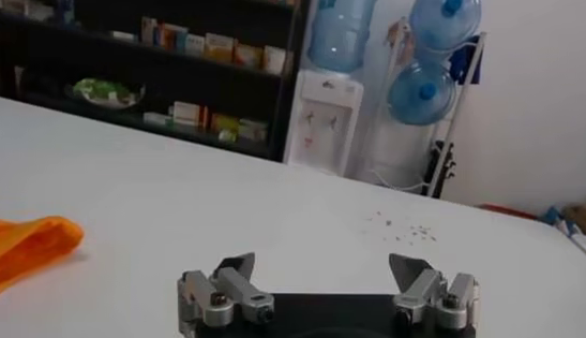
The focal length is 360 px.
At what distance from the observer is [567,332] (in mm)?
378

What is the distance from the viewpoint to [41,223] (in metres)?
0.332

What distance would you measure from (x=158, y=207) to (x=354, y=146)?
5.156 ft

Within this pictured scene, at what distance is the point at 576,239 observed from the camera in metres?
0.606

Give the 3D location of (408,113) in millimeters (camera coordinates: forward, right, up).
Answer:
(1488, 490, 235)

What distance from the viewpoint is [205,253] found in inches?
15.71

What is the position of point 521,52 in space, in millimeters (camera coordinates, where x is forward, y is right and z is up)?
(1667, 1096, 560)

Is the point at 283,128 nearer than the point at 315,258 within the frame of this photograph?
No

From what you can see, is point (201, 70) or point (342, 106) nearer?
point (342, 106)

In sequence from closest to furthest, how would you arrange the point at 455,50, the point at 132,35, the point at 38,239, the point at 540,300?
1. the point at 38,239
2. the point at 540,300
3. the point at 455,50
4. the point at 132,35

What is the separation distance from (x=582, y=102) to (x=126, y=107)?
2.334 meters

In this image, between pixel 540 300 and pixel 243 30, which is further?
pixel 243 30

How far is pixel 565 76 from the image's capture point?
167.1cm

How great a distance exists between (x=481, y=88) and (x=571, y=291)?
4.998 ft

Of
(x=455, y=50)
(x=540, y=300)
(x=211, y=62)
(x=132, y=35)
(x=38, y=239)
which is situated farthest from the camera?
(x=132, y=35)

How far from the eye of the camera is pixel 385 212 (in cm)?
58.0

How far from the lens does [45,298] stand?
0.306 meters

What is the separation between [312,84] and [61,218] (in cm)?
128.8

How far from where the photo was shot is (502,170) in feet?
6.115

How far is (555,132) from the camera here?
5.769 ft

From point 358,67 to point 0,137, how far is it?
1.322 m

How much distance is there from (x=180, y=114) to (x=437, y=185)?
1.416 meters

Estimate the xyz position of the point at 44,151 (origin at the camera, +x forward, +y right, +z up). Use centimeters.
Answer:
(56.9, -39.1, 2.7)
